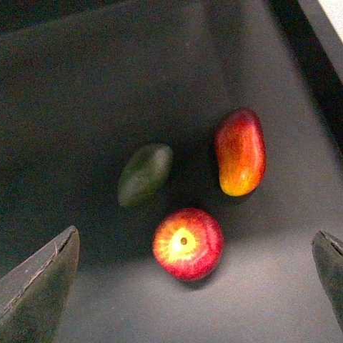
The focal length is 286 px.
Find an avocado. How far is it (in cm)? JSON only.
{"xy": [145, 173], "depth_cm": 36.2}
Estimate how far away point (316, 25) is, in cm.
39.0
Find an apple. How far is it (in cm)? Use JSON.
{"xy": [188, 243], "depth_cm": 30.2}
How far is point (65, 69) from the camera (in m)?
0.525
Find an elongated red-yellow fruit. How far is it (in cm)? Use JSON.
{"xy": [240, 150], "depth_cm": 35.2}
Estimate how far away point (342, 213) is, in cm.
35.0
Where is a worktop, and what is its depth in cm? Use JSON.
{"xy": [51, 93], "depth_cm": 50.6}
